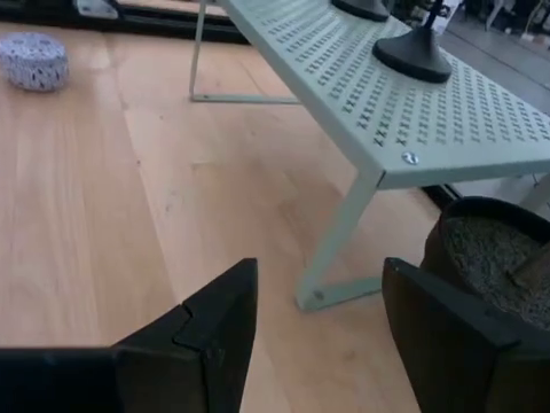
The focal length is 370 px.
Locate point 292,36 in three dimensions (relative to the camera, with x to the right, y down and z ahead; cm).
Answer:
(1.4, -13.1, 28.8)

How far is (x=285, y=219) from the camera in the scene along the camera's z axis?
1.110ft

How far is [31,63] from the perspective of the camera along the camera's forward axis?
361 millimetres

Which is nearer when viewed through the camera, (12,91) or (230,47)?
(12,91)

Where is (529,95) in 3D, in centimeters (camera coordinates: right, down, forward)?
(264.2, -114.5, 377.9)

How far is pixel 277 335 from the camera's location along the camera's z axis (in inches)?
9.94

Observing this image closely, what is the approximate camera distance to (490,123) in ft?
0.839

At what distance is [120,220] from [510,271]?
27.8 cm

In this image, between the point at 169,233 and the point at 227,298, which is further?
the point at 169,233

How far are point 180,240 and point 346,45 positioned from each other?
208mm

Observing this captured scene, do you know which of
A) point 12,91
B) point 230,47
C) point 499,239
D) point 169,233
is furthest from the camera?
point 230,47

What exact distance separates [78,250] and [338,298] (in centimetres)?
19.2

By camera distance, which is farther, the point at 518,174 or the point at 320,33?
the point at 320,33

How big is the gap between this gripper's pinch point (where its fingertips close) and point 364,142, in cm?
10.0

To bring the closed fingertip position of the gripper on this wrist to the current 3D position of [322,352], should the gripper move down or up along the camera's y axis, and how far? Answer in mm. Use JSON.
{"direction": "down", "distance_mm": 80}

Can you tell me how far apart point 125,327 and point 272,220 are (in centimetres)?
15.0

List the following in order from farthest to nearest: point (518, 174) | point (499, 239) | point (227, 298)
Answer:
point (499, 239) > point (518, 174) > point (227, 298)

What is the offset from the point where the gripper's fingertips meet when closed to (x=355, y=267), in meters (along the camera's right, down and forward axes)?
(0.056, 0.033, 0.208)

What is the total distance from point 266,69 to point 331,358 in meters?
0.457

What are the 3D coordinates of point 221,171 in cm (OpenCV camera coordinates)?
(-5.2, -3.4, 36.6)

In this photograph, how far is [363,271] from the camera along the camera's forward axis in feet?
1.035

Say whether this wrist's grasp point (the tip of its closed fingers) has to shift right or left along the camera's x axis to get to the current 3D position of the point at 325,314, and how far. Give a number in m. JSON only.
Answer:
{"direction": "right", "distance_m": 0.025}

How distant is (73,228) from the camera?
10.81 inches

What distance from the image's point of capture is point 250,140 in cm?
41.9

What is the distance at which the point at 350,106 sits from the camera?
218mm

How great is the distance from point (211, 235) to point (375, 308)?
14.2 cm

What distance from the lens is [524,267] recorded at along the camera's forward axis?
8.67 inches
